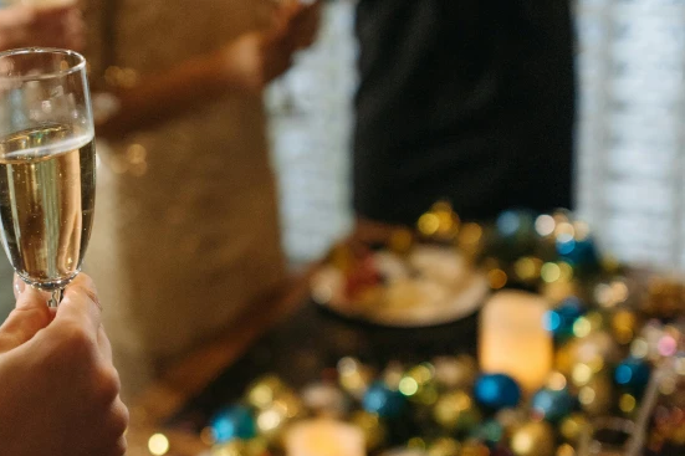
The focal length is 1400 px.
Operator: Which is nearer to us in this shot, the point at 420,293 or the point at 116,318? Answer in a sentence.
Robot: In the depth comparison of the point at 420,293 and the point at 116,318, the closer one is the point at 420,293.
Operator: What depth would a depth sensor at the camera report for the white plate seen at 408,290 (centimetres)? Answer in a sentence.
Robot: From the lens, the white plate seen at 408,290 is about 169cm away.
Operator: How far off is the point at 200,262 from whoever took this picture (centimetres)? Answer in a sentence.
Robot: Relative to the camera, the point at 200,262 sits at a depth of 200cm.
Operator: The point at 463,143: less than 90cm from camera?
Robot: nope
